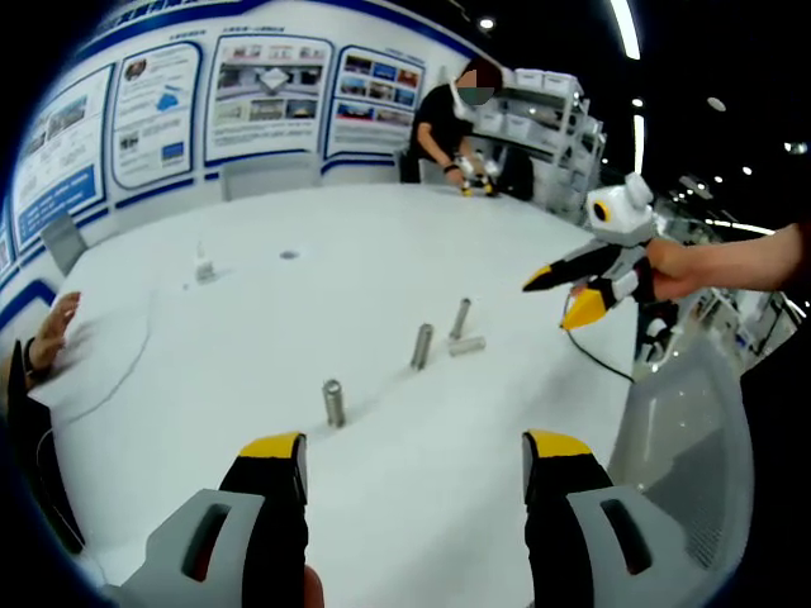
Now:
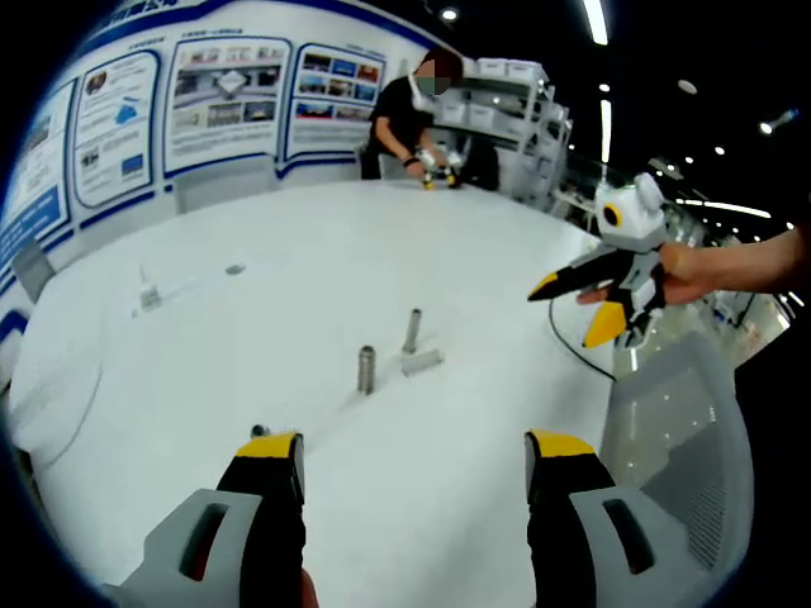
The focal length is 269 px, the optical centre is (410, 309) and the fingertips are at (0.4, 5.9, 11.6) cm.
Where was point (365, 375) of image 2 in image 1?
[421, 350]
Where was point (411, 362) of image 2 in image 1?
[456, 346]
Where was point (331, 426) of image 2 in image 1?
[384, 394]
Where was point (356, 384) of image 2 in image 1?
[411, 358]
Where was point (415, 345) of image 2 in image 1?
[460, 331]
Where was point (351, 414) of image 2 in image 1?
[401, 387]
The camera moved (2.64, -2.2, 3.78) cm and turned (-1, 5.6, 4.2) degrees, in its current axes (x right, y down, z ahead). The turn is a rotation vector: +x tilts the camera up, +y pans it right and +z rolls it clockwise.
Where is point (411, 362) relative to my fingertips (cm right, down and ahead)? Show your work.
In image 1: (456, 346)
Lens distortion: small
With the camera's turn undone = (456, 346) rotated by (1, -5.6, -4.2) degrees = (432, 338)
Disparity in y = 338 − 362 = -24 px
Pixels from centre = 338 − 309 = 29 px
Depth = (focal length × move down − pixels from centre × move ahead) ÷ disparity = (269 × (-2.2) − 29 × 3.78) ÷ (-24) = (-591.8 − 109.62) ÷ (-24) = -701.42 ÷ (-24) = 29.2 cm
Right of the camera = (x − centre x) × depth ÷ focal length = (411 − 410) × 29.2 ÷ 269 = 0.1 cm
Down from the camera = (y − centre y) × depth ÷ focal length = (362 − 309) × 29.2 ÷ 269 = 5.8 cm
From the fingertips = (right, down, depth) − fingertips = (0.1, 5.8, 29.2) − (0.4, 5.9, 11.6) = (-0.3, -0.1, 17.6) cm
Between the fingers? no
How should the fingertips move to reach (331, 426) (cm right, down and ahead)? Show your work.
In image 1: (384, 394)
Lens distortion: too large to triangulate
Depth ≈ 22.1 cm
Right of the camera ≈ -7.2 cm
Down from the camera ≈ 10.6 cm
From the fingertips = (right, down, depth) − fingertips = (-7.2, 10.6, 22.1) − (0.4, 5.9, 11.6) = (-7.6, 4.7, 10.5) cm
Between the fingers? no
